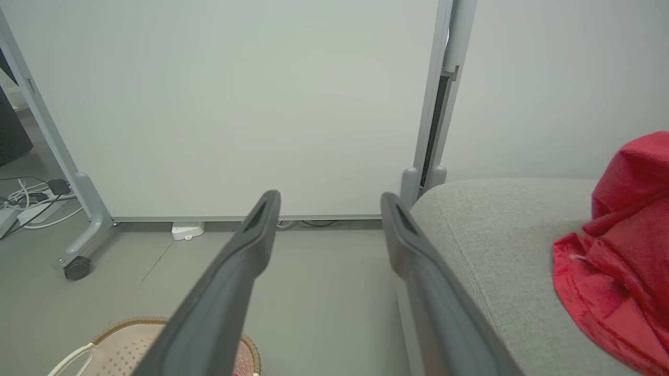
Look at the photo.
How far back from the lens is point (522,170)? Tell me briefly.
Roughly 0.711 metres from the viewpoint.
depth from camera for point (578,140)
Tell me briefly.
It's about 0.656 metres away.
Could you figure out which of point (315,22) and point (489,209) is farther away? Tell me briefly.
Point (315,22), I'd say.
